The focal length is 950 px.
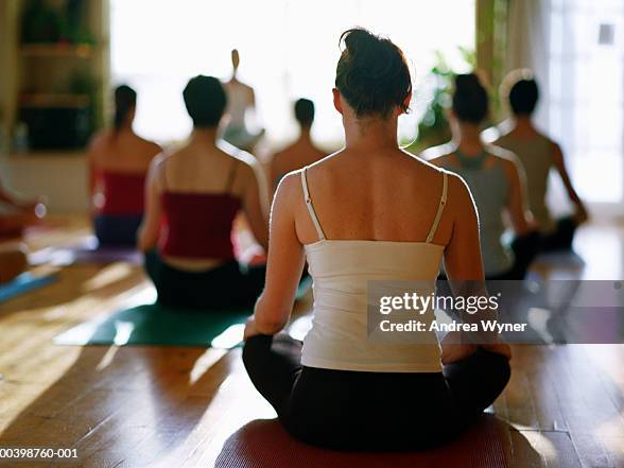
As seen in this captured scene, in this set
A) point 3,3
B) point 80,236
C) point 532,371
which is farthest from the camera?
point 3,3

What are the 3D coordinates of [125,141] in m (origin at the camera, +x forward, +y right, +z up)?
(5.08, -0.99, 0.49)

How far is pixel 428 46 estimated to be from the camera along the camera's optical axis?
7597 millimetres

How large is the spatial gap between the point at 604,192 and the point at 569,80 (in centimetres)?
91

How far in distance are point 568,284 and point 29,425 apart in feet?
9.16

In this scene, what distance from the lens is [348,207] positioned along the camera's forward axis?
1.91m

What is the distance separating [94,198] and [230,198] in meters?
2.51

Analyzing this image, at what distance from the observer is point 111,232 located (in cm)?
532

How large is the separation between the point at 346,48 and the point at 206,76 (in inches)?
63.4

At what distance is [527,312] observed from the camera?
358 cm

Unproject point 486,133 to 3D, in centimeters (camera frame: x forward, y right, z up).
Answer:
(651, 119, 69)

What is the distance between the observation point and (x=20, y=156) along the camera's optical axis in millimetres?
7715

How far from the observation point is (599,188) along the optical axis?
7.36 meters

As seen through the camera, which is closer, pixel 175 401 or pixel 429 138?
pixel 175 401

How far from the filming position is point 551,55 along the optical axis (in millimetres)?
7319

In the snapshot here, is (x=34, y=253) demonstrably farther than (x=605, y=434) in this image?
Yes

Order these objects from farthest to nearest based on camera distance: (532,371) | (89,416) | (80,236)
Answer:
(80,236) > (532,371) > (89,416)

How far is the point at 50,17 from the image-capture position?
25.0 ft

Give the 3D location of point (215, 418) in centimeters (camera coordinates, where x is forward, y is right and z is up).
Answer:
(231, -23, -45)

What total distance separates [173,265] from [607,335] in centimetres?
159

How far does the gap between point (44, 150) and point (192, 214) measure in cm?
461

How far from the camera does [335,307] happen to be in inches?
76.2

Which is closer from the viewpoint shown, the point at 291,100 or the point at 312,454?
the point at 312,454
